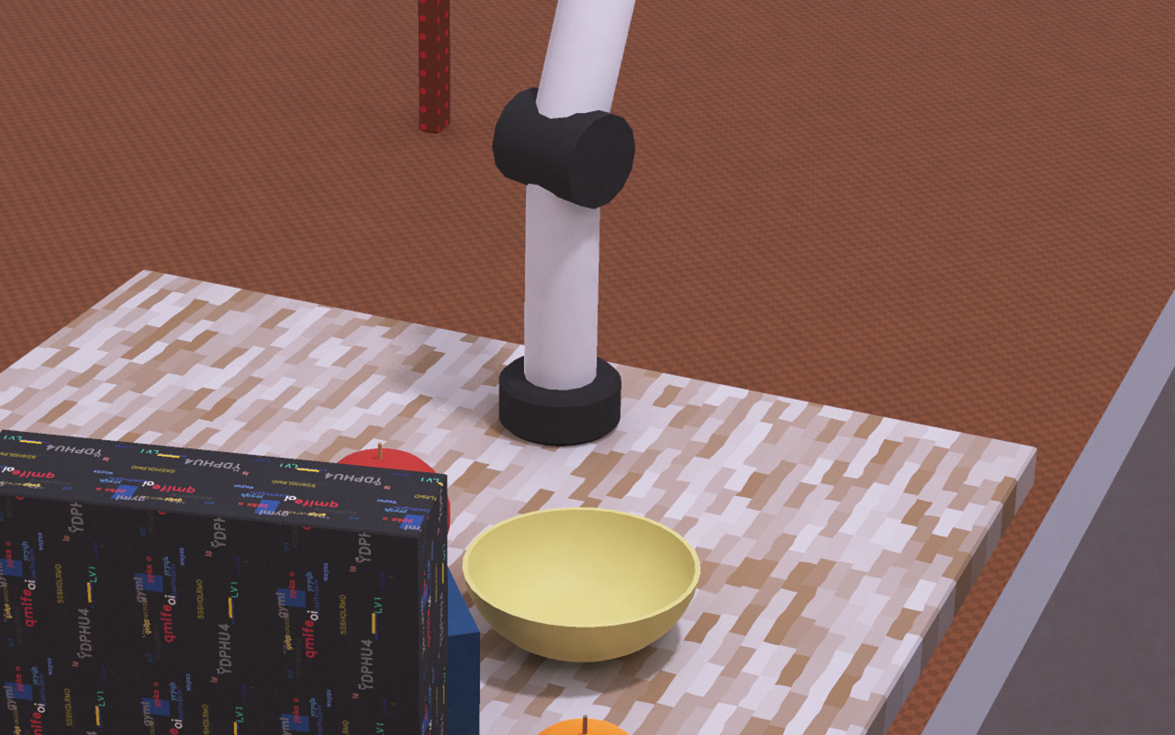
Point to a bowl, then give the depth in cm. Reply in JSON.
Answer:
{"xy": [581, 582], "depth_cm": 172.0}

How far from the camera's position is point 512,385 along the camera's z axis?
6.224ft

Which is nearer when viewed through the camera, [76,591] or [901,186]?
[76,591]

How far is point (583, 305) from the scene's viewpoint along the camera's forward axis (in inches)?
73.63

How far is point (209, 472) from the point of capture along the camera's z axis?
1206mm

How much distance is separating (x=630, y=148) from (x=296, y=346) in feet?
1.06

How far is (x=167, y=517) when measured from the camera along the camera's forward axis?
1.18m

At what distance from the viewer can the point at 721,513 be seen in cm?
181.8

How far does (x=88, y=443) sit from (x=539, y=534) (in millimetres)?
532

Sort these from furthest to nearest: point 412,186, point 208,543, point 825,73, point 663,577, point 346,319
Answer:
point 825,73
point 412,186
point 346,319
point 663,577
point 208,543

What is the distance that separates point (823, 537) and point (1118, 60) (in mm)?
2963

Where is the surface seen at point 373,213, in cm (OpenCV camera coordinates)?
(-29.8, -21.4, 399.2)

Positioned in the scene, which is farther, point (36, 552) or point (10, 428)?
point (10, 428)

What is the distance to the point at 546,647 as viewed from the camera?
162.0 cm

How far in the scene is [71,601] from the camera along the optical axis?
120.4cm

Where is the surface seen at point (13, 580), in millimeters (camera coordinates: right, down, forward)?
(-241, 89, 1205)

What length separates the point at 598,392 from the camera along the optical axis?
1.89m

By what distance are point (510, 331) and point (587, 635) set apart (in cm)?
206.3
